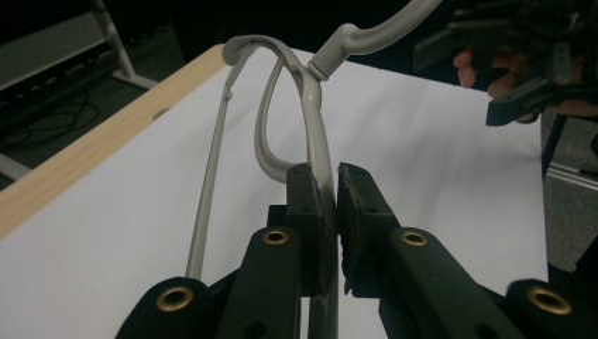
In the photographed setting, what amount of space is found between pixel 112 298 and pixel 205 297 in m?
0.285

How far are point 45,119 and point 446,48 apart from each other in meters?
1.943

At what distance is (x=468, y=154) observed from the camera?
398mm

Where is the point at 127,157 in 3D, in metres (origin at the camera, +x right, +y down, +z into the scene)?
(-0.224, -0.016, 0.398)

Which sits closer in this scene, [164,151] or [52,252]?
[52,252]

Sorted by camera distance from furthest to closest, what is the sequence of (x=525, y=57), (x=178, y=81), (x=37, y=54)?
(x=37, y=54) → (x=178, y=81) → (x=525, y=57)

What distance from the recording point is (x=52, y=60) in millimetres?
1452

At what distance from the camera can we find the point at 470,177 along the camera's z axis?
0.371 metres

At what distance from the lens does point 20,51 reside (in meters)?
1.335

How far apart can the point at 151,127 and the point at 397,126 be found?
351mm

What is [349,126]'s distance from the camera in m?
0.437

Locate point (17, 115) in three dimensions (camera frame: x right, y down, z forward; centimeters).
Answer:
(-147.5, -28.6, 159.3)

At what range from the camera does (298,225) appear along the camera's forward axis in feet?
0.251

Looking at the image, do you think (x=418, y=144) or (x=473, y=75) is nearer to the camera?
(x=473, y=75)

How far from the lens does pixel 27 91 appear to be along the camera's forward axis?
1.703m

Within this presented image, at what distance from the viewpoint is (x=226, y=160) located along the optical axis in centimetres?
39.5

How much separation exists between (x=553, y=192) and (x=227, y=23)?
4.870 feet

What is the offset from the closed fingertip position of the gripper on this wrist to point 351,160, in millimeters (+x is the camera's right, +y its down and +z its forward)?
(58, -20, 279)

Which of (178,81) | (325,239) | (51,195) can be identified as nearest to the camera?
(325,239)

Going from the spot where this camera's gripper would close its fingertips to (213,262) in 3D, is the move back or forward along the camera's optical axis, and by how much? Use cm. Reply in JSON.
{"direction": "forward", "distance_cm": 18.8}

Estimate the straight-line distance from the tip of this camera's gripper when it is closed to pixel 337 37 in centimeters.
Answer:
6.6

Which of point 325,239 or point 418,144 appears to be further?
point 418,144

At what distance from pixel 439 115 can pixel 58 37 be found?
1.752 metres

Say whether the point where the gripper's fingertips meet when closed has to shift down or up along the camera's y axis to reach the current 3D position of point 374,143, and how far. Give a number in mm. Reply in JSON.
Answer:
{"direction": "up", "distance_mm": 43}

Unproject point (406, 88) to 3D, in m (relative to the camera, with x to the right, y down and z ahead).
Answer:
(0.176, -0.133, 0.499)

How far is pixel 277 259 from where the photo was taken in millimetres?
63

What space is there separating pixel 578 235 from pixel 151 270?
132.9cm
